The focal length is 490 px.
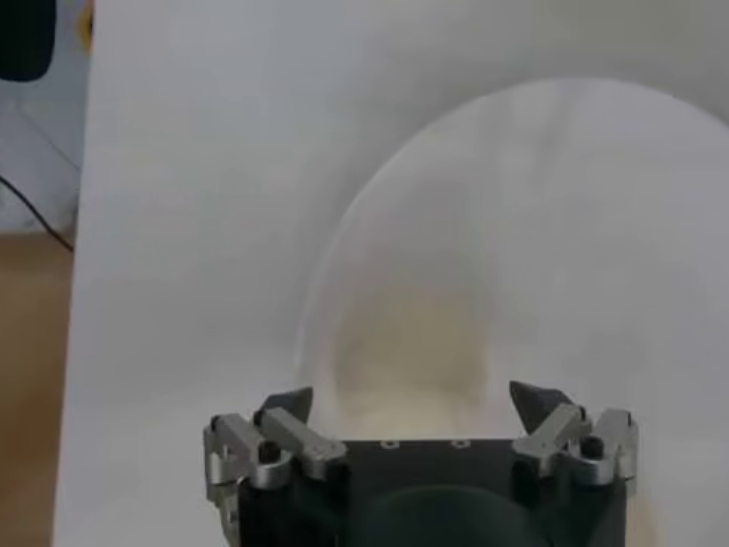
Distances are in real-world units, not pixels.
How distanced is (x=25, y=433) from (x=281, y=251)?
981mm

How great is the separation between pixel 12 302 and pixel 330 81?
37.73 inches

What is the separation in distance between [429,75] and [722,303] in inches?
8.58

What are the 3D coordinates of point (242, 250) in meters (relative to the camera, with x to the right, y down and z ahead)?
(-0.064, -0.012, 0.261)

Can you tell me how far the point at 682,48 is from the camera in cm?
28.1

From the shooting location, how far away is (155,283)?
0.258m

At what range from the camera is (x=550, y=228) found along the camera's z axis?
26.8 centimetres

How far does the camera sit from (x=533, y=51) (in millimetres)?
273

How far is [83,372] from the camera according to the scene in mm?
256

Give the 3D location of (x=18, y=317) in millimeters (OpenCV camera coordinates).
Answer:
(-655, 83, 956)

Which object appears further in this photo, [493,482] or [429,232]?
[429,232]

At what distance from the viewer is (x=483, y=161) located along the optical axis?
25.4 cm

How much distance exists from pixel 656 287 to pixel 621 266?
26 millimetres

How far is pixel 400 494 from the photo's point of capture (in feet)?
0.457

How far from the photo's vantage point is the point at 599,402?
0.901 feet

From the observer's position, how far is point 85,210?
0.838ft

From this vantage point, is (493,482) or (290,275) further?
(290,275)

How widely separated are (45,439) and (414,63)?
1.049m

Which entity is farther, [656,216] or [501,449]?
[656,216]

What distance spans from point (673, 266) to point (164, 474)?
308 millimetres

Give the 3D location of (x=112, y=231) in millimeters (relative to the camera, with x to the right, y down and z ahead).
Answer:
(-128, -22, 256)
